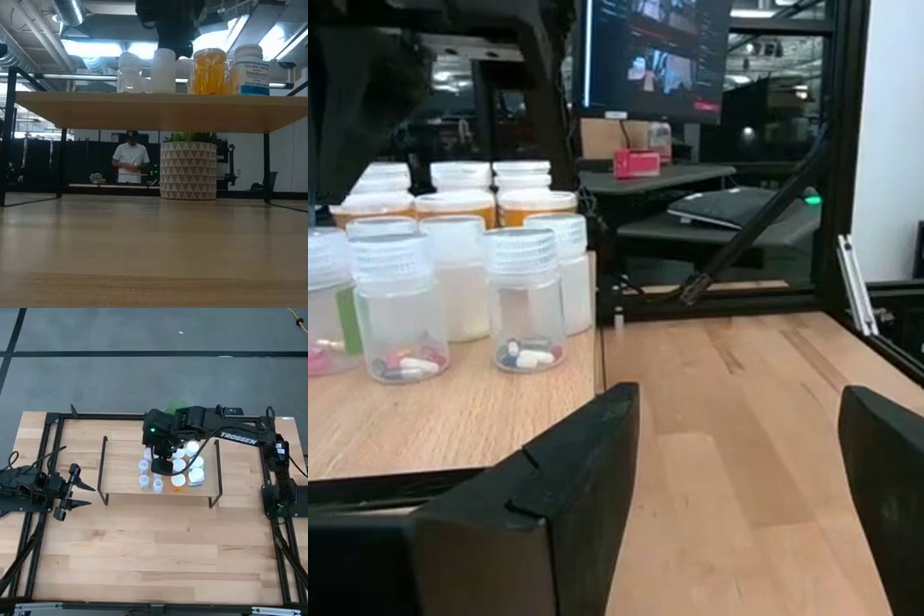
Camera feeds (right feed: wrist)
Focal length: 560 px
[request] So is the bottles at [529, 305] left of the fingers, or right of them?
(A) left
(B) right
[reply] (A) left
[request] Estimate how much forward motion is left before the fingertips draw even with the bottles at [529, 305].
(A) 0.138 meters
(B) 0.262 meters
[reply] (A) 0.138 meters
